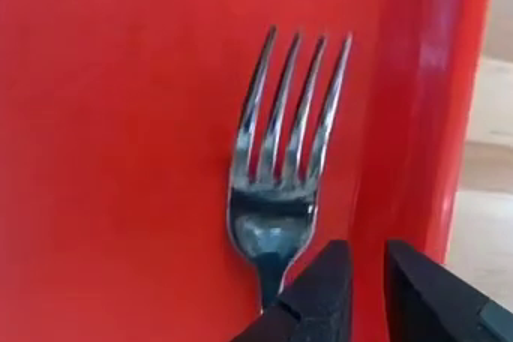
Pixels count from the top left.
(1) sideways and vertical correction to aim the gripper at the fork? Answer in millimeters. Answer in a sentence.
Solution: The lateral and vertical move bringing the gripper in line with the fork is 26 millimetres to the left and 3 millimetres up.
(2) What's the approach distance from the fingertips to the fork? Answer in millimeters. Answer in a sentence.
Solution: The approach depth from the fingertips to the fork is about 29 millimetres.
